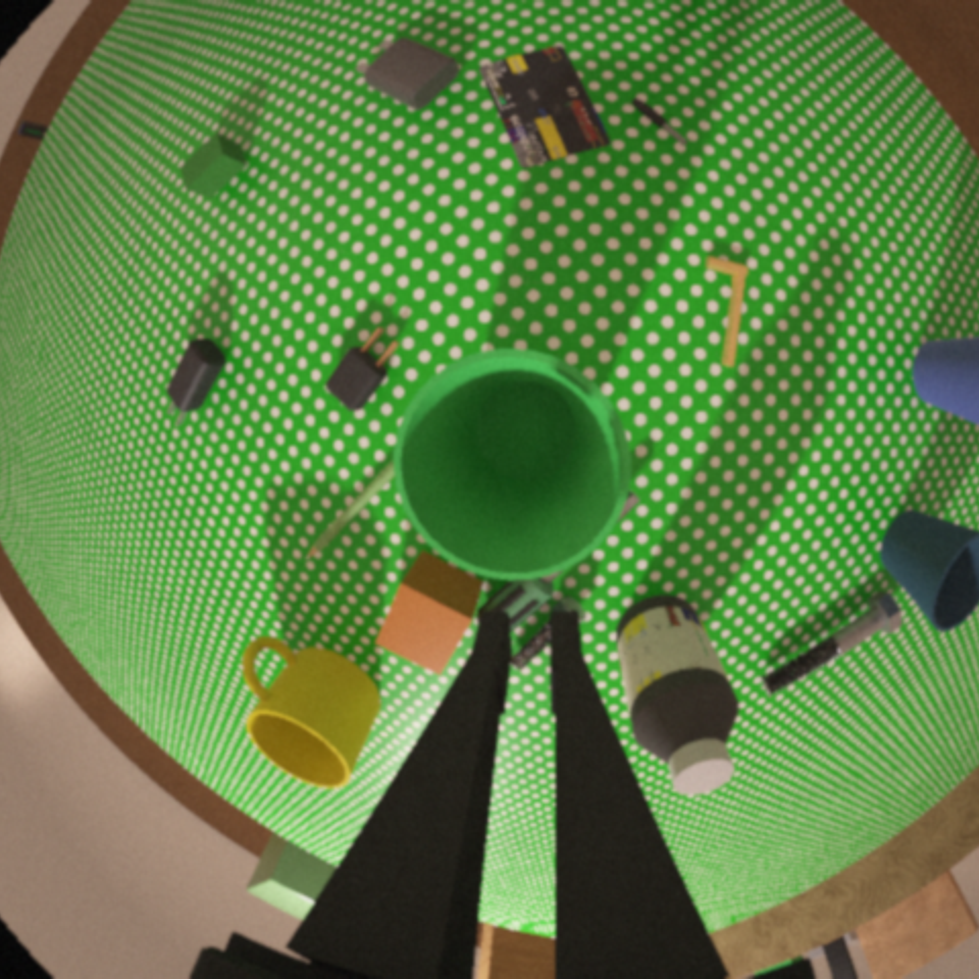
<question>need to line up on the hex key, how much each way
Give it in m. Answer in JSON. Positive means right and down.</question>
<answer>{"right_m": 0.109, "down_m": -0.131}</answer>
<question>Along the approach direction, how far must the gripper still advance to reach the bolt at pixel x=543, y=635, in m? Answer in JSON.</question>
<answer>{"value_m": 0.103}</answer>
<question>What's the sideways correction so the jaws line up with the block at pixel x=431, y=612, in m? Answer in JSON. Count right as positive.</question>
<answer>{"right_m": -0.060}</answer>
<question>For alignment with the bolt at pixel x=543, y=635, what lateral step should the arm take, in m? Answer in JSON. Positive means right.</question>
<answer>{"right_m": 0.002}</answer>
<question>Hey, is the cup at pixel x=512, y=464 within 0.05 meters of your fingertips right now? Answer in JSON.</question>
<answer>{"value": false}</answer>
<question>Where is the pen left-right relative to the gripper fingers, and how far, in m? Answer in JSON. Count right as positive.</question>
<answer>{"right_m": -0.116}</answer>
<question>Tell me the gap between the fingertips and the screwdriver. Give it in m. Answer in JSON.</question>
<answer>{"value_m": 0.099}</answer>
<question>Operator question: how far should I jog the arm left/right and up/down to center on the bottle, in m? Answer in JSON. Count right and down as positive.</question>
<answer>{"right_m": 0.069, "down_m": 0.058}</answer>
